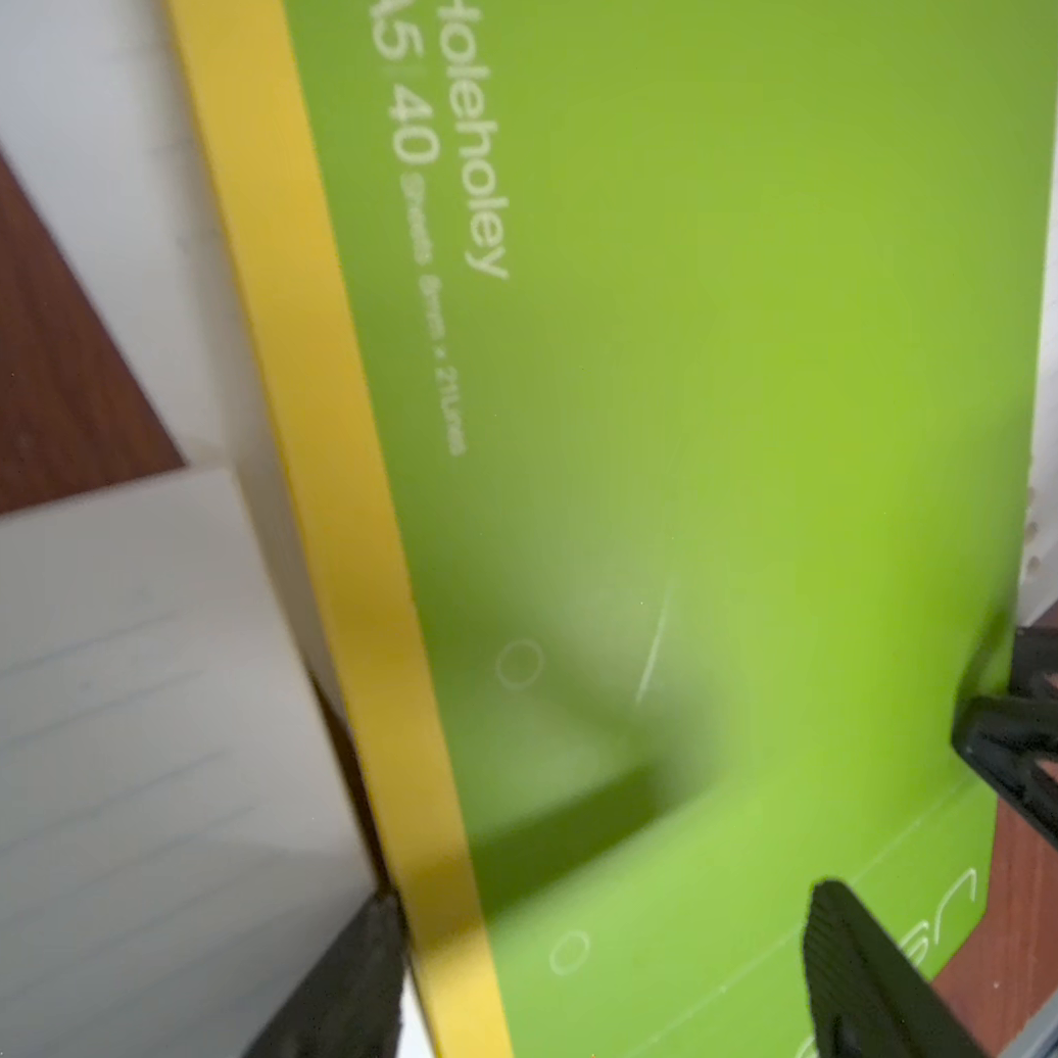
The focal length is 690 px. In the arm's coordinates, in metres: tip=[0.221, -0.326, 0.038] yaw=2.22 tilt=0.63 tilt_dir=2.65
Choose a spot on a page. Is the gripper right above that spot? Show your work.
Page: pixel (9, 858)
Going straight down, the gripper lands at: (564, 828)
Offset right in the picture ≈ -0.065 m
Offset up in the picture ≈ 0.019 m (as if seen from straight overhead; perspective puts the point's pixel below the landing spot)
Picture right, in the arm's axes = (cos(yaw), sin(yaw)) = (cos(2.22), sin(2.22)) = (-0.605, 0.797)
Picture up, in the arm's axes = (-sin(yaw), cos(yaw)) = (-0.797, -0.605)
Move = offset right × picture right + offset up × picture up = -0.065 × (-0.605, 0.797) + 0.019 × (-0.797, -0.605) = (0.024, -0.063) m
New position = tip + move = (0.221, -0.326) + (0.024, -0.063) = (0.245, -0.389) m
Distance to move = √(0.024² + (-0.063)²) = 0.067 m
Lined up (within 0.02 m)? 0.067 ≥ 0.02, so no
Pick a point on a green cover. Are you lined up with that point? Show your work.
Green cover: pixel (696, 355)
Going straight down, the gripper lands at: (564, 828)
Offset right in the picture ≈ 0.022 m
Offset up in the picture ≈ 0.069 m
Picture right, in the arm's axes = (cos(yaw), sin(yaw)) = (cos(2.22), sin(2.22)) = (-0.605, 0.797)
Picture up, in the arm's axes = (-sin(yaw), cos(yaw)) = (-0.797, -0.605)
Move = offset right × picture right + offset up × picture up = 0.022 × (-0.605, 0.797) + 0.069 × (-0.797, -0.605) = (-0.068, -0.024) m
New position = tip + move = (0.221, -0.326) + (-0.068, -0.024) = (0.153, -0.350) m
Distance to move = √((-0.068)² + (-0.024)²) = 0.072 m
Lined up (within 0.02 m)? 0.072 ≥ 0.02, so no
